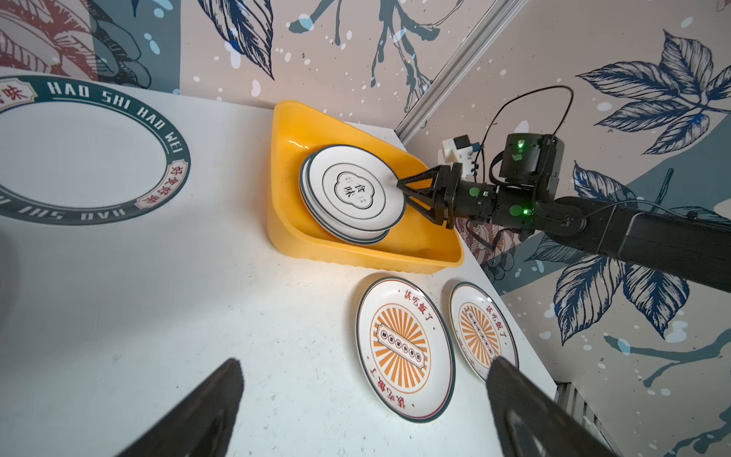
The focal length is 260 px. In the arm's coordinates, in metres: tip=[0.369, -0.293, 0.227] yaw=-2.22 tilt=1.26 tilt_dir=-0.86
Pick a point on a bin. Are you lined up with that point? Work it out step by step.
Bin: at (284, 158)
Spot straight below the gripper: (229, 431)
Offset right in the picture ~ -0.026 m, ignoring height (the point only appears right of the landing spot because of the viewpoint)
Offset up in the picture ~ 0.335 m
Picture right, in the arm's axes = (cos(yaw), sin(yaw)) = (cos(-2.22), sin(-2.22)) = (-0.605, -0.797)
Picture up, in the arm's axes = (-sin(yaw), cos(yaw)) = (0.797, -0.605)
Move = offset right * picture right + offset up * picture up = -0.026 * (-0.605, -0.797) + 0.335 * (0.797, -0.605) = (0.283, -0.182) m
Target = tip + move = (0.369, -0.293) + (0.283, -0.182) = (0.652, -0.475) m
Distance to move = sqrt(0.283**2 + (-0.182)**2) = 0.336 m
Lined up (within 0.02 m)? 0.336 >= 0.02, so no
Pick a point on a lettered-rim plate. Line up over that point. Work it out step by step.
Lettered-rim plate: at (90, 158)
Spot straight below the gripper: (229, 431)
Offset right in the picture ~ -0.206 m
Offset up in the picture ~ 0.204 m
Picture right, in the arm's axes = (cos(yaw), sin(yaw)) = (cos(-2.22), sin(-2.22)) = (-0.605, -0.797)
Picture up, in the arm's axes = (-sin(yaw), cos(yaw)) = (0.797, -0.605)
Move = offset right * picture right + offset up * picture up = -0.206 * (-0.605, -0.797) + 0.204 * (0.797, -0.605) = (0.287, 0.041) m
Target = tip + move = (0.369, -0.293) + (0.287, 0.041) = (0.656, -0.252) m
Distance to move = sqrt(0.287**2 + 0.041**2) = 0.290 m
Lined up before moving (within 0.02 m)? 0.290 >= 0.02, so no
